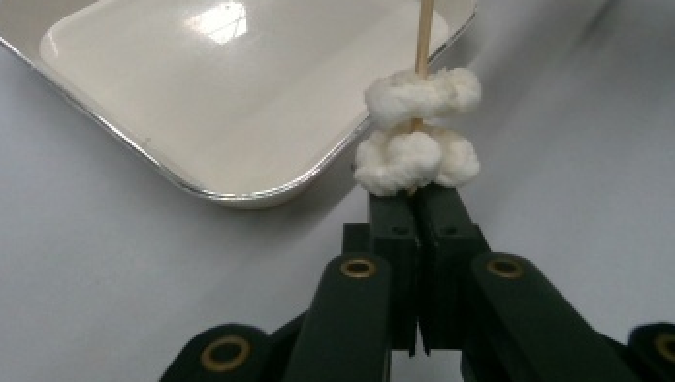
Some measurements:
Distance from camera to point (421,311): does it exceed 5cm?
Yep

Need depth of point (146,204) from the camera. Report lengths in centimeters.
13.9

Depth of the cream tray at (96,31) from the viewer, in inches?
7.1

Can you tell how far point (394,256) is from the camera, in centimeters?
7.7

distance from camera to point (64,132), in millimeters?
154

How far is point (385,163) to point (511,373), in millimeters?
47

